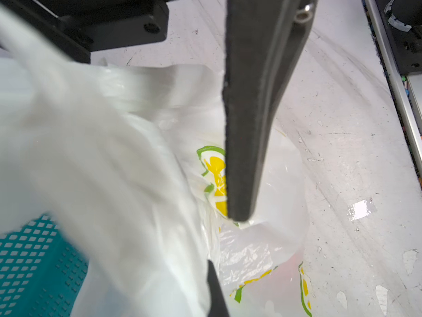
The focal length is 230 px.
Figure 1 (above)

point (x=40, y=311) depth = 360 millimeters
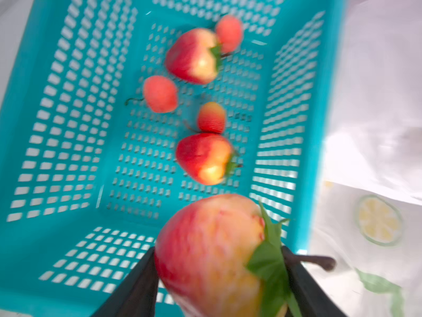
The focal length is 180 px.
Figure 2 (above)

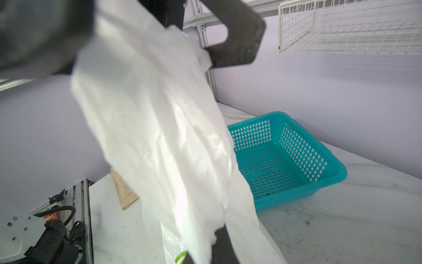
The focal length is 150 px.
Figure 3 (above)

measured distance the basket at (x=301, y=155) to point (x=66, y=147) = 805 millimeters
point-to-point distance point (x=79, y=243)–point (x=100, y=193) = 166 millimeters
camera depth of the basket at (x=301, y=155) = 417 millimeters
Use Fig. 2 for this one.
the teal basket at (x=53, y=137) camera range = 178 millimeters
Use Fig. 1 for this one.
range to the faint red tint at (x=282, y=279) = 331 millimeters
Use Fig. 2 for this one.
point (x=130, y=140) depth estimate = 251 millimeters
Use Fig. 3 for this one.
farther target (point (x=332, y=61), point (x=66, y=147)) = point (x=66, y=147)
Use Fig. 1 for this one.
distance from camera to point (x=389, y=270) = 318 millimeters
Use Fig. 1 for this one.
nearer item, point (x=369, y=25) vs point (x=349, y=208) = point (x=349, y=208)
